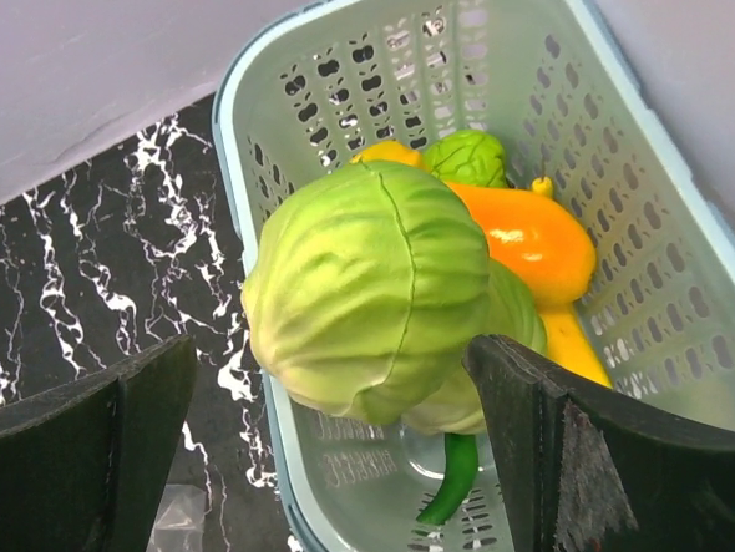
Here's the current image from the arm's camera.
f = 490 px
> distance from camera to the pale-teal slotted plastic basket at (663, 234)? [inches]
8.7 inches
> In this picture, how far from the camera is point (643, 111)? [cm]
21.8 centimeters
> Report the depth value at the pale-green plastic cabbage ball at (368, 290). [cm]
14.9 centimeters
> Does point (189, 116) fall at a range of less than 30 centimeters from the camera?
Nope
